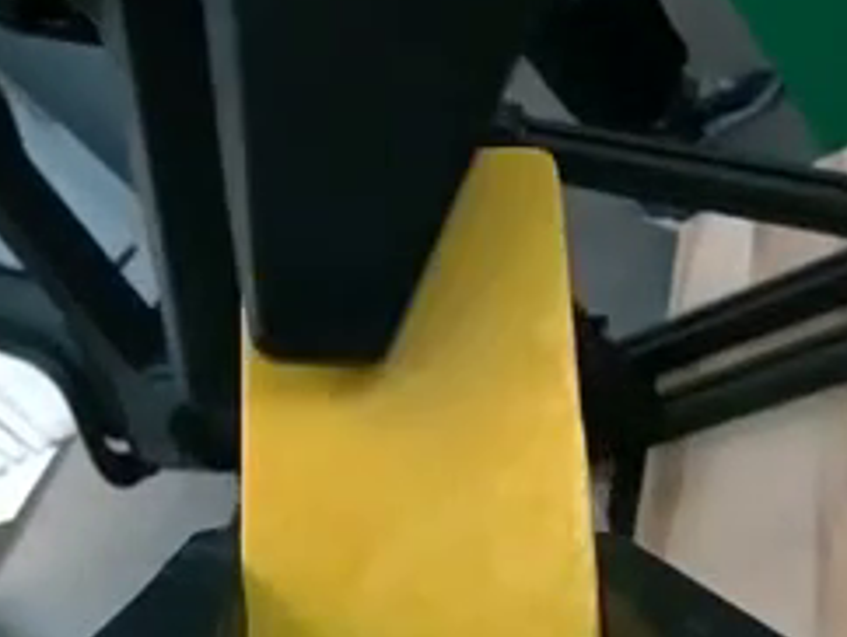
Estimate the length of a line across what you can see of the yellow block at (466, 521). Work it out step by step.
True size ≈ 2.8 cm
Edge pixels: (243, 521), (589, 521)
Size in pixels = 589 − 243 = 346 px
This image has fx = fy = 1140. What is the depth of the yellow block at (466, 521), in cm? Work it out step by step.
Distance = focal length × true size ÷ size in pixels = 1140 × 2.8 ÷ 346 = 9.2 cm
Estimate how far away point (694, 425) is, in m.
0.59
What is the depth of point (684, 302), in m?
0.66
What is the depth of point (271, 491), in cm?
9.4
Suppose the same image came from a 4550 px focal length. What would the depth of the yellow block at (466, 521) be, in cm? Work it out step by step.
Distance = focal length × true size ÷ size in pixels = 4550 × 2.8 ÷ 346 = 36.8 cm
